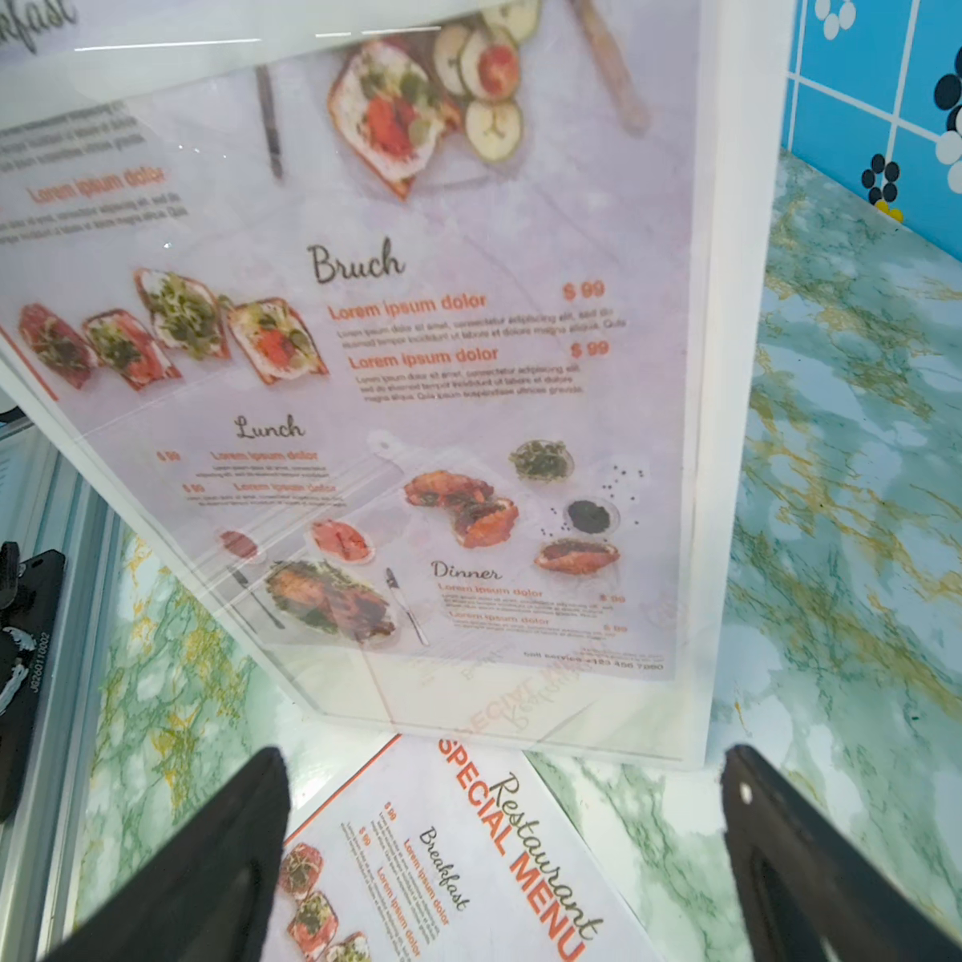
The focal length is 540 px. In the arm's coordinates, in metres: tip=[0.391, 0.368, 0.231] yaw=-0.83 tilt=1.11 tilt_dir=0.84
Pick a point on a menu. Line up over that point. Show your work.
Menu: pixel (441, 863)
Where the gripper would land: (573, 857)
Error right in the picture ≈ -0.068 m
Error up in the picture ≈ -0.002 m
Picture right, in the arm's axes = (cos(yaw), sin(yaw)) = (cos(-0.83), sin(-0.83)) = (0.675, -0.738)
Picture up, in the arm's axes = (-sin(yaw), cos(yaw)) = (0.738, 0.675)
Move = error right · picture right + error up · picture up = -0.068 · (0.675, -0.738) + (-0.002) · (0.738, 0.675) = (-0.047, 0.049) m
New position = tip + move = (0.391, 0.368) + (-0.047, 0.049) = (0.344, 0.417) m
Length of the move = √((-0.047)² + 0.049²) = 0.068 m
Lined up already (within 0.02 m)? 0.068 ≥ 0.02, so no
